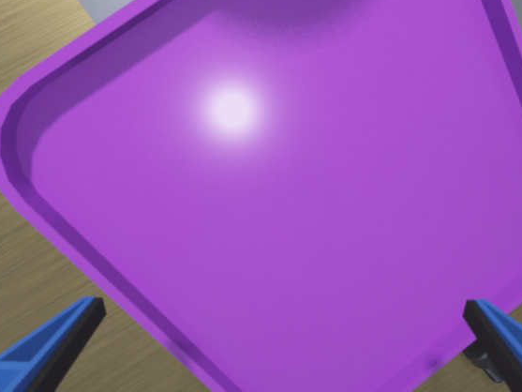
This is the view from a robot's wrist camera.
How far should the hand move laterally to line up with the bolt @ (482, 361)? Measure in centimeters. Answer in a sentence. The left/right gap between the gripper fingers and the bolt @ (482, 361) measures 11 cm to the right.
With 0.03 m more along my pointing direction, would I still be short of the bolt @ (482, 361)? Yes.
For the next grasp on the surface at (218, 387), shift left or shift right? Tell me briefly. Measured against the claw, the surface at (218, 387) lies left.
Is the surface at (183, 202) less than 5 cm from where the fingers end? No.
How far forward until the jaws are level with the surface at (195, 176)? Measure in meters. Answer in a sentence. Moving straight along its axis, the tool tip reaches the level of the surface at (195, 176) after 0.05 m.
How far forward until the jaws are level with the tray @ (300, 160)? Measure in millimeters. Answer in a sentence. Along the gripper's pointing direction, the tray @ (300, 160) lies ahead of the fingertips by 62 mm.
